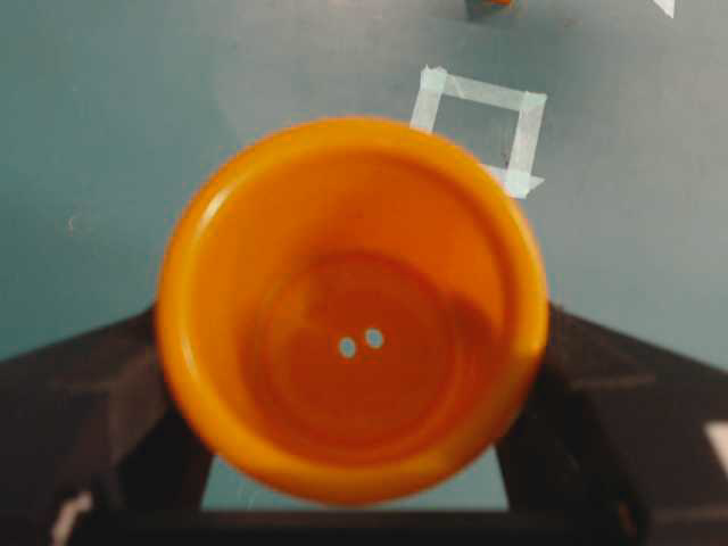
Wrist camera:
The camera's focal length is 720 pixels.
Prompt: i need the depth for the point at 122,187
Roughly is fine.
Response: 357 millimetres

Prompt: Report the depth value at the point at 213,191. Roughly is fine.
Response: 115 millimetres

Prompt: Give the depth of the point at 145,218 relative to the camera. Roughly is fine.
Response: 353 millimetres

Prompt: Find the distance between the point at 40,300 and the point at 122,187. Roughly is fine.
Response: 67 millimetres

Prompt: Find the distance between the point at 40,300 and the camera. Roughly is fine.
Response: 340 millimetres

